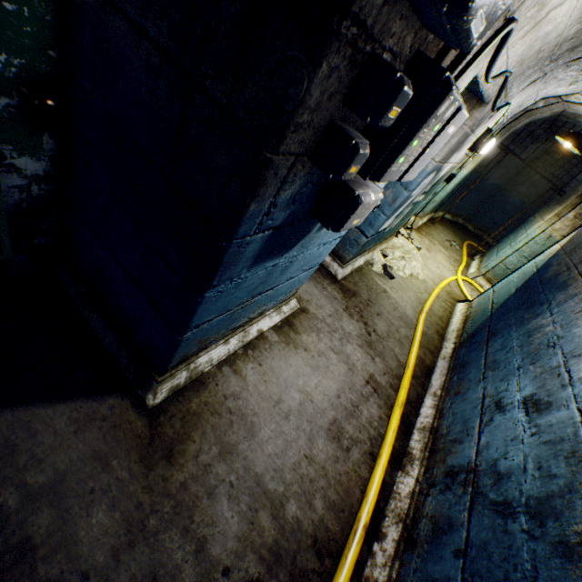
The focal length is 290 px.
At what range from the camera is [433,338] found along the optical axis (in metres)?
3.91

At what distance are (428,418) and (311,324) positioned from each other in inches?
54.5

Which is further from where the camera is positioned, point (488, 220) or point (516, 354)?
point (488, 220)

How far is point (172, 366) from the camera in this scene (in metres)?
1.68

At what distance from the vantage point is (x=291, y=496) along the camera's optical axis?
1790 millimetres

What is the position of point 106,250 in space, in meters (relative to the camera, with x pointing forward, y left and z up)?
(1.53, 0.97, 0.21)

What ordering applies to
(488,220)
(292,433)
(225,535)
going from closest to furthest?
(225,535)
(292,433)
(488,220)

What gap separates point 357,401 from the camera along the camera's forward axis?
2545 millimetres

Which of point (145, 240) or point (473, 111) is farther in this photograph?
point (473, 111)

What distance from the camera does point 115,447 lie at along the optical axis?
4.97 feet

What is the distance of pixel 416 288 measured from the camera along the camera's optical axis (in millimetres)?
4648

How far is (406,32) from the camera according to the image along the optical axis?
82 cm

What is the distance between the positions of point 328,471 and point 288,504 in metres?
0.38

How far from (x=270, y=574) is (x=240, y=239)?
1714 mm

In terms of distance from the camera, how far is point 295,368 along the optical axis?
95.5 inches

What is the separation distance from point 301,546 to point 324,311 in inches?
75.9

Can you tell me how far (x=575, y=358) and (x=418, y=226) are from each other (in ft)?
18.1

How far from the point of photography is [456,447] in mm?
2129

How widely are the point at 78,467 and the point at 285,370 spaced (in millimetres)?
1385

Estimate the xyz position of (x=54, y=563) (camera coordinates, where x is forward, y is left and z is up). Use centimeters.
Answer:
(118, 96, -111)

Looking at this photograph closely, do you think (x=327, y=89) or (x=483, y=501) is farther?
(x=483, y=501)

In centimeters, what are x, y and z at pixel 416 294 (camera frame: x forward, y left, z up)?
(454, -196, -5)

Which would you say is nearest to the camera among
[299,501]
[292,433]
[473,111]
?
[299,501]
